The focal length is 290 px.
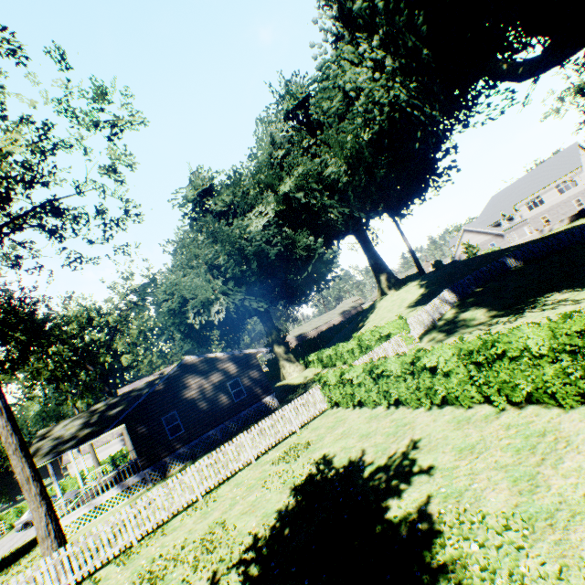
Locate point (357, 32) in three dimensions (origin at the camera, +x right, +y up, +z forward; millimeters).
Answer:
(3432, 13655, 15359)

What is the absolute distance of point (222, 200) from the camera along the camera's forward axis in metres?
30.8

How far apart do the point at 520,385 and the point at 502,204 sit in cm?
6809

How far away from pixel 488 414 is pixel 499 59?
19.7 meters

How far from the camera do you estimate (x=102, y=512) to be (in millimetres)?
18438

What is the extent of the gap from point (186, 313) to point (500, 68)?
3170 centimetres

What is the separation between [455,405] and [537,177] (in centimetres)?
6671

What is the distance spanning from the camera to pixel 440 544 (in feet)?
15.6

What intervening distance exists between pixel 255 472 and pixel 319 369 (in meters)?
20.5

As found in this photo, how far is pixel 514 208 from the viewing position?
55844 millimetres

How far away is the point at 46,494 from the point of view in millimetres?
11539

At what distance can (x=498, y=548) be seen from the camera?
167 inches

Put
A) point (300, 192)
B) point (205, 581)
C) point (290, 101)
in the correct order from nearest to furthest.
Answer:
point (205, 581) → point (300, 192) → point (290, 101)

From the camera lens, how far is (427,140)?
1556 centimetres

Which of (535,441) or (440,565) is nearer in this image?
(440,565)

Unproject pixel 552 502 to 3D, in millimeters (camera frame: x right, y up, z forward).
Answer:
(4018, -3241, 4520)

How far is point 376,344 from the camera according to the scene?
21.4m

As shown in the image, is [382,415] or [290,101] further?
[290,101]

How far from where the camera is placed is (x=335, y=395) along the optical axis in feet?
47.8

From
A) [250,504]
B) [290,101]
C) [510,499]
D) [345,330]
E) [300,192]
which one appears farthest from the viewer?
[345,330]

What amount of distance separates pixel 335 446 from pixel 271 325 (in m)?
25.1

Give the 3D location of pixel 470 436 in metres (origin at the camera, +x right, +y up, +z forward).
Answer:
(4.35, -3.53, 7.16)

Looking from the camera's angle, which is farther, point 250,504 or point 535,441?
point 250,504
